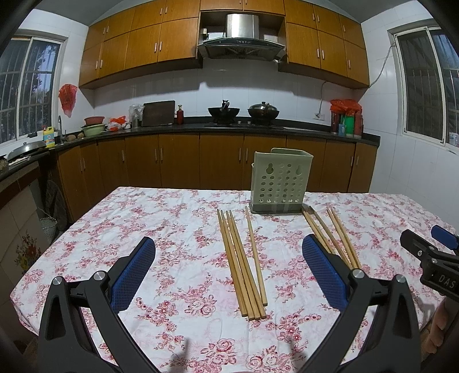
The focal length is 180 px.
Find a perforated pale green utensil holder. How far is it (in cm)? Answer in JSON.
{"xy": [281, 171], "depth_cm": 37.8}
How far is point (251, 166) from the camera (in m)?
1.585
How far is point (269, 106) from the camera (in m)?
1.567
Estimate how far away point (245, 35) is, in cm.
134.5
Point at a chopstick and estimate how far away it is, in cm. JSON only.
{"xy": [241, 293], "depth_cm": 20.8}
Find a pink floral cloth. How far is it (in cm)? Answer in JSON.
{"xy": [182, 316], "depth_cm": 16.7}
